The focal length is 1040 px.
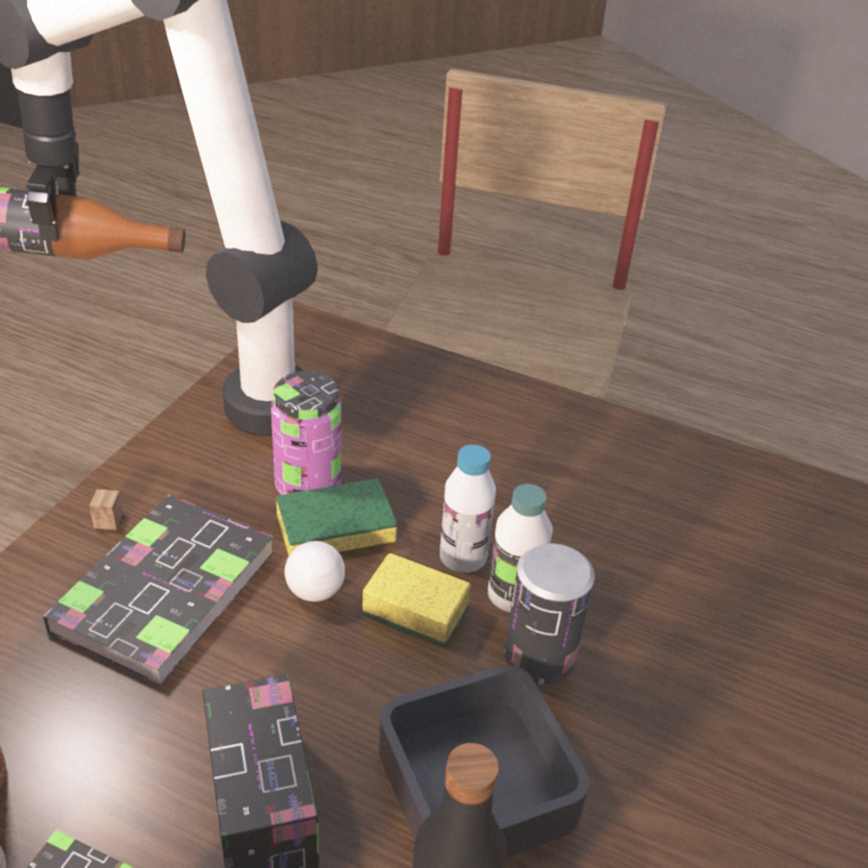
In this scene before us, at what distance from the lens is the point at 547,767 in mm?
868

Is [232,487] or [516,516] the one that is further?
[232,487]

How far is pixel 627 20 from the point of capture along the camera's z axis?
4.63 meters

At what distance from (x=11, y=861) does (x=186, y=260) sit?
2.43 metres

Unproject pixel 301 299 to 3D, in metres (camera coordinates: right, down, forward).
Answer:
(-0.371, -0.376, 2.905)

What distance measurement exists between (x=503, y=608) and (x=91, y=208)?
27.62 inches

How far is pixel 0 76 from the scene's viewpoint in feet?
11.70

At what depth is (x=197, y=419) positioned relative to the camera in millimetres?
1201

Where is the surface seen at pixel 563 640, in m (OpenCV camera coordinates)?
(0.112, 0.178, 0.894)

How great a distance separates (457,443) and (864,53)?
313.1cm

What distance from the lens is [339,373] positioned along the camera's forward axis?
4.221ft

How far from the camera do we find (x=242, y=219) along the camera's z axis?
104.6 cm

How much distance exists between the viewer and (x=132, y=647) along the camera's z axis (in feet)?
3.00

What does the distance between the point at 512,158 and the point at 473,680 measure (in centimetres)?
140.6

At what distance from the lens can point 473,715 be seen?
90.3 centimetres

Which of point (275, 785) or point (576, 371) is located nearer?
point (275, 785)

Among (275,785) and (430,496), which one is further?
(430,496)
